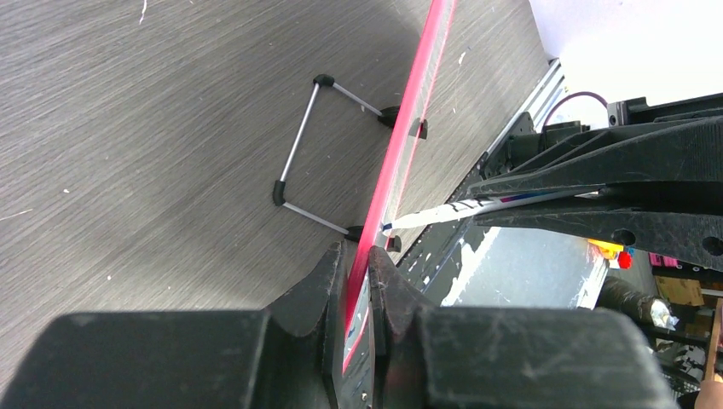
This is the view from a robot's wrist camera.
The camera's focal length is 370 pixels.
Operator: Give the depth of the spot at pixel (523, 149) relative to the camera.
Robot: Looks like 634 mm.
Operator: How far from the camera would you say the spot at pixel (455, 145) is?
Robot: Depth: 575 mm.
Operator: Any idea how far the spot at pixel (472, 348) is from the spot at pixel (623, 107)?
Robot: Roughly 231 mm in a straight line.
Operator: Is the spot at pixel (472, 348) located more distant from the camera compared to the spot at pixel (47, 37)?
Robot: No.
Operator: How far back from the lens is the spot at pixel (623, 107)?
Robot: About 205 mm.
